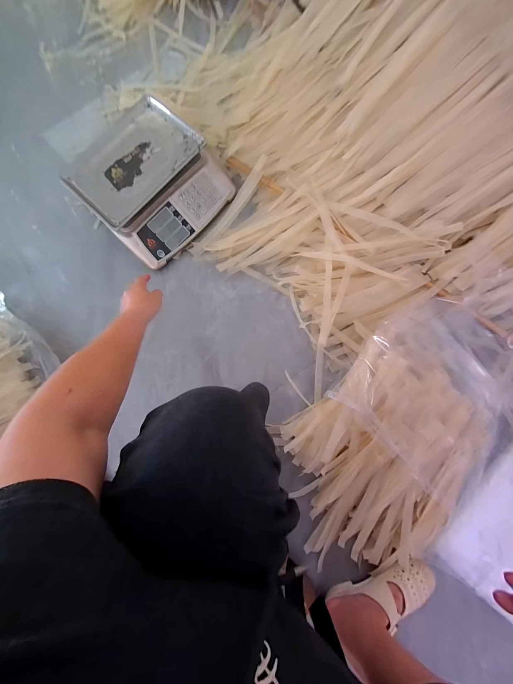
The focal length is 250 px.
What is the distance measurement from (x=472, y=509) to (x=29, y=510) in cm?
76.2

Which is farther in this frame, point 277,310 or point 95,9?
point 95,9

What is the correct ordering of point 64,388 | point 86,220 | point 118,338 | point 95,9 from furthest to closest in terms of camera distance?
1. point 95,9
2. point 86,220
3. point 118,338
4. point 64,388

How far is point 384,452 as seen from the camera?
1.745ft

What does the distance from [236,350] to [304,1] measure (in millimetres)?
977

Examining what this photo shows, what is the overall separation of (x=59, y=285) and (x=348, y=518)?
101.1cm

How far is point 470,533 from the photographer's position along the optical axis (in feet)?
1.748

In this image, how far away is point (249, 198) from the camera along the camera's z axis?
706 millimetres

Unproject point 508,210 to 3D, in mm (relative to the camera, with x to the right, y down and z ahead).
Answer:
(549, -287, 536)

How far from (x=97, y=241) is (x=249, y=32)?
2.831 ft

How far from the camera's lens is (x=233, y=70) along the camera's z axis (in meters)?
0.766

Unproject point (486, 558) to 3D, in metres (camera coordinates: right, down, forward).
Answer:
(0.490, 0.462, 0.524)

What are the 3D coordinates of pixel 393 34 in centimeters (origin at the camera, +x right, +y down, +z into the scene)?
(30.4, -68.2, 54.5)

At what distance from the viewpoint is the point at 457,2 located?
19.20 inches

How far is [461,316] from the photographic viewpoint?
0.548 metres

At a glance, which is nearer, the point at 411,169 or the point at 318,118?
the point at 411,169

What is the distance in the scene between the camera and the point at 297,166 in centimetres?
69.0

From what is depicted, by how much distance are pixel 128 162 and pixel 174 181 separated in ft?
0.445

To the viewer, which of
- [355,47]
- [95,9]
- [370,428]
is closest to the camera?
[370,428]

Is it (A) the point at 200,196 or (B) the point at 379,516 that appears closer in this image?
(B) the point at 379,516

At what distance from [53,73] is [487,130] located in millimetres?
1339

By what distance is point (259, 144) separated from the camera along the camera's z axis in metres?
0.725

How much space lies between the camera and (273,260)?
0.674m
